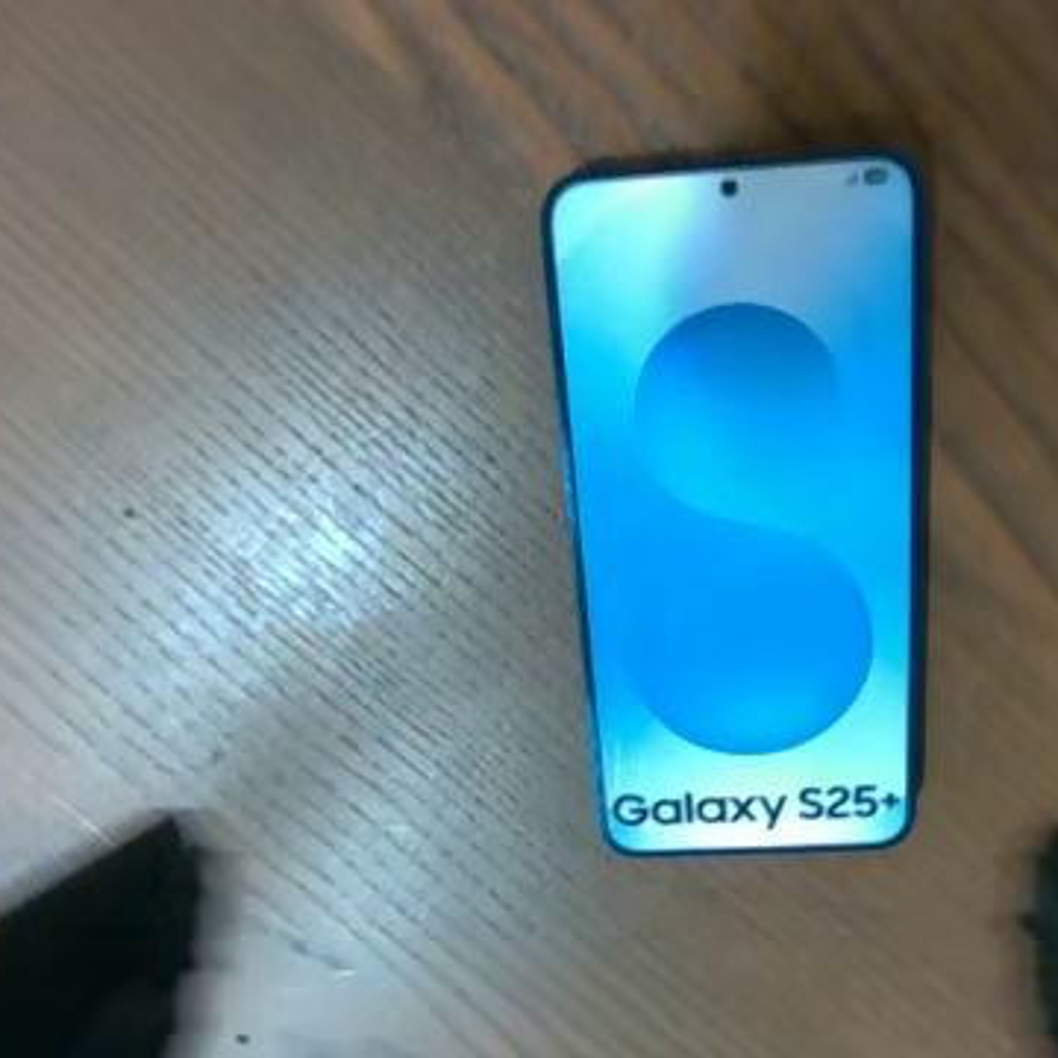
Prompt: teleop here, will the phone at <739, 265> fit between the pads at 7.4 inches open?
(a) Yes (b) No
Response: a

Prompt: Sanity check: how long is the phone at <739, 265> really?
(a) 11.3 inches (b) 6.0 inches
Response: b

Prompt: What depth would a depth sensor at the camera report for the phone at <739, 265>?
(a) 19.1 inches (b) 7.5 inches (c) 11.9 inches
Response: b

